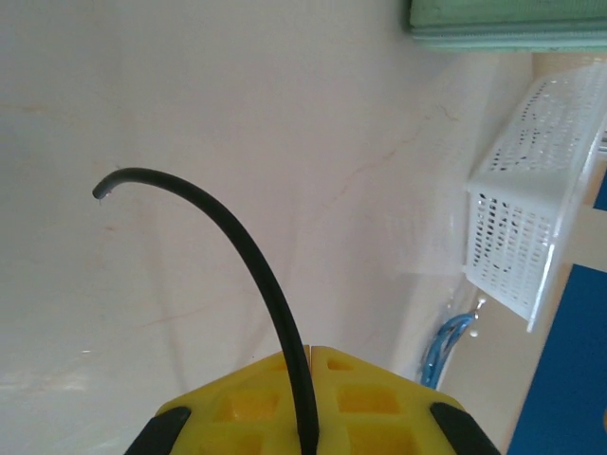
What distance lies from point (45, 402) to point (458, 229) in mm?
448

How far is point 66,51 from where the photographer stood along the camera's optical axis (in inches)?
4.05

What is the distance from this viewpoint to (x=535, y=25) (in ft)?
0.570

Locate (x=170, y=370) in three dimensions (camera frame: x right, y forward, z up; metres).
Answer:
(-0.059, 0.163, -0.063)

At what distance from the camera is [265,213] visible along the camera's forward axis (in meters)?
0.184

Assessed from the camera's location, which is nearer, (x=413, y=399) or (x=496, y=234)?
(x=413, y=399)

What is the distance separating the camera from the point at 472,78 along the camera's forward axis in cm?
36.2

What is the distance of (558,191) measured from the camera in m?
0.352

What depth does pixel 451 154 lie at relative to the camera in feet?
1.227

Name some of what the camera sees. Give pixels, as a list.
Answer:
- black cable [274, 295]

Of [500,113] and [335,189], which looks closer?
[335,189]

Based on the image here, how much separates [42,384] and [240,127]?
0.117 meters

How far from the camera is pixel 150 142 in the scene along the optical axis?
0.129 m

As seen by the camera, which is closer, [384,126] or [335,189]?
[335,189]

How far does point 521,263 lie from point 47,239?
1.521ft

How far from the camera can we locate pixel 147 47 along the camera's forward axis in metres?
0.119

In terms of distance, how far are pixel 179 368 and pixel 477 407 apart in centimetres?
68.7

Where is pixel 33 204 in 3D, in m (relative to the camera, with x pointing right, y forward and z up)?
(-0.078, 0.106, 0.007)
